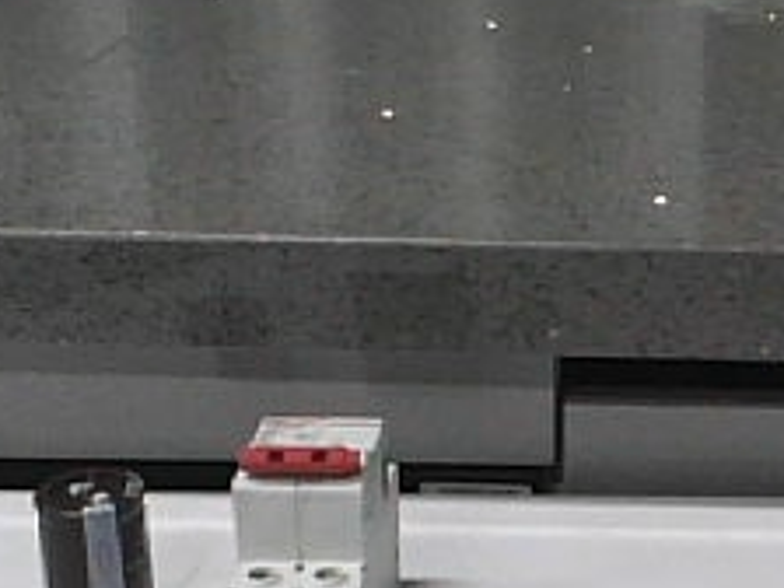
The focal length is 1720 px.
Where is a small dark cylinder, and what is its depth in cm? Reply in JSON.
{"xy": [92, 509], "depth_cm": 48.4}
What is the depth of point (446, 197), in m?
0.605
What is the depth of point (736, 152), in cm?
66.7
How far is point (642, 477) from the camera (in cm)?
59.9
